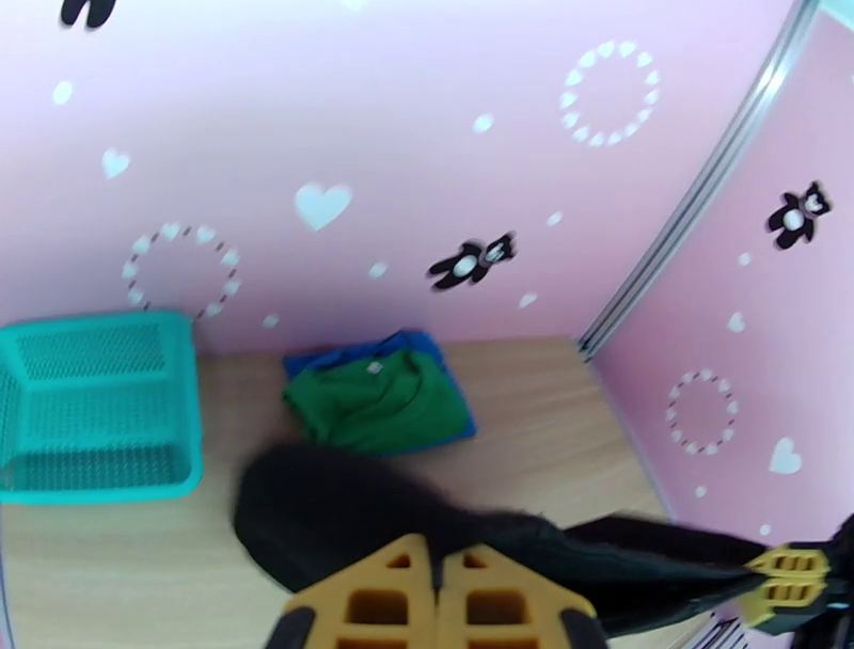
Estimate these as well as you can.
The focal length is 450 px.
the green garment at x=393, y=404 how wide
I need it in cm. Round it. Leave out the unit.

14

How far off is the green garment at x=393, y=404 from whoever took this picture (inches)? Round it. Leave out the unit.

24

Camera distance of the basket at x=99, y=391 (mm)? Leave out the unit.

510

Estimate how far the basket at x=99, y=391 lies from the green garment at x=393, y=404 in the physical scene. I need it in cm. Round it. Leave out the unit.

45

